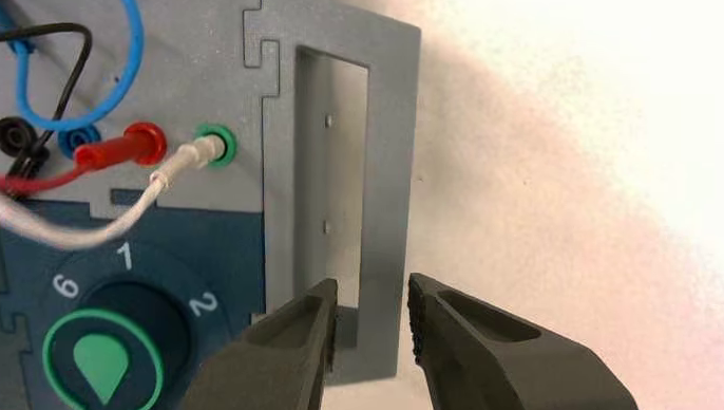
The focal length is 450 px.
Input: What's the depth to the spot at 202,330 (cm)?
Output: 16.3 centimetres
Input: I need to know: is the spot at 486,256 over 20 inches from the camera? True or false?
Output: false
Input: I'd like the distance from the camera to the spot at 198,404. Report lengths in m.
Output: 0.068 metres
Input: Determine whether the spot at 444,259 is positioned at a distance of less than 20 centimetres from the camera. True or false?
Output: false
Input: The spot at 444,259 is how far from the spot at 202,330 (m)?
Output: 0.131 metres
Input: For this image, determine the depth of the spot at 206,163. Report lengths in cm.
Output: 13.4 centimetres
